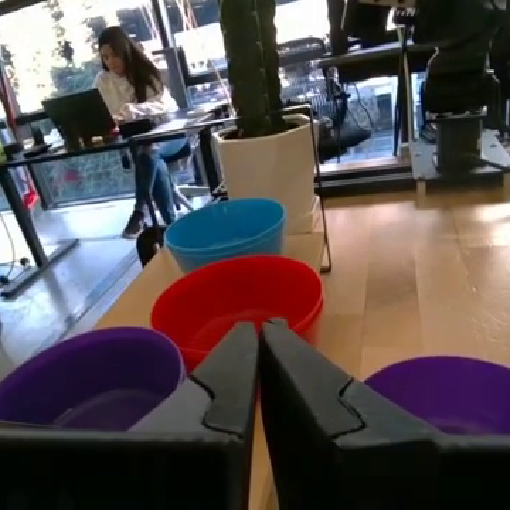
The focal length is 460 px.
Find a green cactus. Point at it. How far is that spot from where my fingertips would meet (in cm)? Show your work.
Where the fingertips would meet: at (257, 339), depth ≈ 11.0 cm
Green cactus: at (257, 126), depth ≈ 59.8 cm
Forward = object depth − fingertip depth = 59.8 − 11.0 = 48.8 cm
Right of the fingertips ≈ 4.4 cm
Down from the fingertips ≈ -19.3 cm
Straight-line distance = √(forward² + right² + down²) = √(48.8² + 4.4² + (-19.3)²) = 52.7 cm
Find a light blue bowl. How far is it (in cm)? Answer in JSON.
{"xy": [234, 228], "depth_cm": 48.2}
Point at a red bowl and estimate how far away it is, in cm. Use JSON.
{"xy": [259, 288], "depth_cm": 37.6}
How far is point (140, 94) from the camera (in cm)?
294.9
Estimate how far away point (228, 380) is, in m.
0.072
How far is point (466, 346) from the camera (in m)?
0.373
